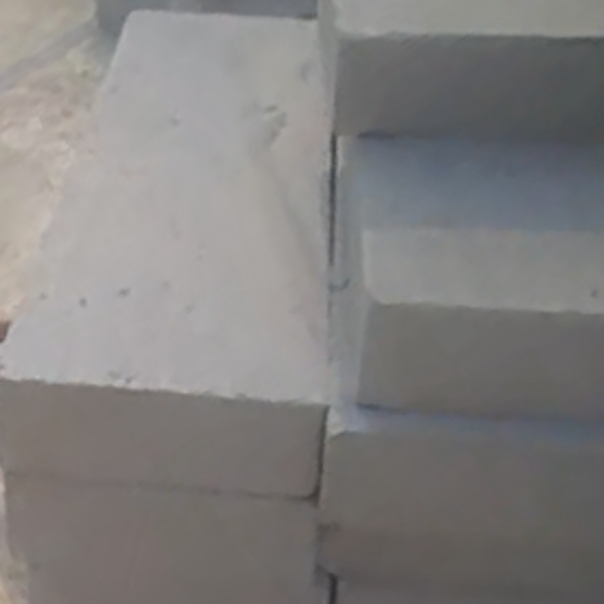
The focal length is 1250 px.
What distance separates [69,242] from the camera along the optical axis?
85.2 centimetres

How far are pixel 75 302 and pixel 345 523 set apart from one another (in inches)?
8.62

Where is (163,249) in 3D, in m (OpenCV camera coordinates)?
(-0.096, -0.037, 0.861)

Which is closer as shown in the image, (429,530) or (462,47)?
(429,530)

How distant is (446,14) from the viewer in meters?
0.877

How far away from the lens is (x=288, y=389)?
73.0cm

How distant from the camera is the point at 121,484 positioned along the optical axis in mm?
766

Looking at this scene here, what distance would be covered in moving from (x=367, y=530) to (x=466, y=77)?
1.028 ft

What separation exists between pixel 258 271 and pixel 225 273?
0.026 m

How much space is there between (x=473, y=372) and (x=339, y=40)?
0.846ft

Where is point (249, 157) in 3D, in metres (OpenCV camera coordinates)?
(-0.042, -0.115, 0.996)

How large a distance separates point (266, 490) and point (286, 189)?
0.279 meters

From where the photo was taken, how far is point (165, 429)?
741mm

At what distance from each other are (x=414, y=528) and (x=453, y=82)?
0.305 meters

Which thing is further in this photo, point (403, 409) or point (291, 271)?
point (291, 271)

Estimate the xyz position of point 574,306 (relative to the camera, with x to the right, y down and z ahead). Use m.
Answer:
(0.145, 0.002, 0.688)

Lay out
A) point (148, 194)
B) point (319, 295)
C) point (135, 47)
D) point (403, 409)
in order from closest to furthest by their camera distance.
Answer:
point (403, 409) → point (319, 295) → point (148, 194) → point (135, 47)

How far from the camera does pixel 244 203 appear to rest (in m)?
0.931

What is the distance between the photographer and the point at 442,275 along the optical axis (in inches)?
27.76

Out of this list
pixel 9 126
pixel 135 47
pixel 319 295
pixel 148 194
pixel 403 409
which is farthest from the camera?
pixel 9 126

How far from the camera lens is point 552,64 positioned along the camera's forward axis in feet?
2.771

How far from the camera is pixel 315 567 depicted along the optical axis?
80.0cm

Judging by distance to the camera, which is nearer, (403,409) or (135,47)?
(403,409)
